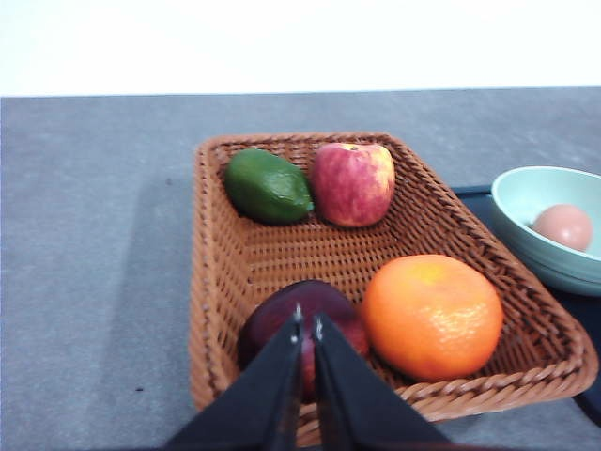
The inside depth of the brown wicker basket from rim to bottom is 2.2 in.
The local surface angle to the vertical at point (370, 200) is 12°.
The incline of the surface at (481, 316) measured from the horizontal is 39°.
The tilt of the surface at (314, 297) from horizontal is 5°.
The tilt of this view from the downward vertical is 55°.
